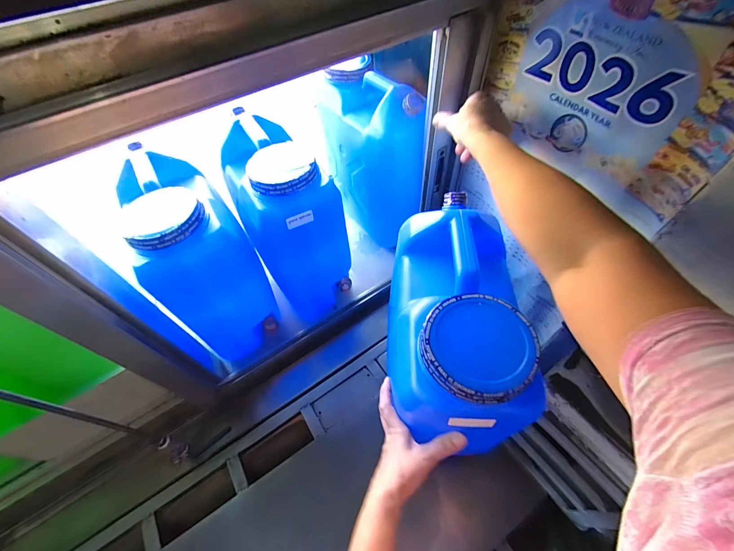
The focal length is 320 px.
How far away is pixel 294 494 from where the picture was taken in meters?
0.638

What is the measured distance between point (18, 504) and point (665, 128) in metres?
1.255

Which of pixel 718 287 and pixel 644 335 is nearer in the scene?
pixel 644 335

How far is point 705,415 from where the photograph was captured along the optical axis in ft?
0.538

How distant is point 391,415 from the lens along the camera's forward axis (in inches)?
17.49

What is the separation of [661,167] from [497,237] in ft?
0.637

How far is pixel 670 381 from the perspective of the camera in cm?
18.3

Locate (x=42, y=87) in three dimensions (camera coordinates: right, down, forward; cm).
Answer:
(-27.6, -16.0, 27.3)

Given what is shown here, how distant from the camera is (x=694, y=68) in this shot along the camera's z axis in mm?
310

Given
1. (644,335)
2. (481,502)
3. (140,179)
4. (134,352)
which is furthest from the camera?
(481,502)

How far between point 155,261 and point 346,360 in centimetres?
51.4

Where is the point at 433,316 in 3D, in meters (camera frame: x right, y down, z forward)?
(0.075, 0.046, 0.360)

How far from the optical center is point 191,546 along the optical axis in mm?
594

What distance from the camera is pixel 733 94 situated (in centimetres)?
30.0

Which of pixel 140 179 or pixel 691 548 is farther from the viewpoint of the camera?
pixel 140 179

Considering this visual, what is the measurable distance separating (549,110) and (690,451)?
0.445 metres

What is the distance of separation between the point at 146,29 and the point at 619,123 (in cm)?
51.1

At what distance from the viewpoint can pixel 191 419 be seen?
714 millimetres

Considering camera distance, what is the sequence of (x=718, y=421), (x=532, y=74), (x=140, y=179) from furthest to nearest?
(x=140, y=179) > (x=532, y=74) > (x=718, y=421)

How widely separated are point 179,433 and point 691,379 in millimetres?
827

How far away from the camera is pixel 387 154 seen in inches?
29.51

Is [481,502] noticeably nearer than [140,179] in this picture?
No

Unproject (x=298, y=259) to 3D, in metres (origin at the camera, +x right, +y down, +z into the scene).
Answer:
(-0.145, -0.035, 0.686)
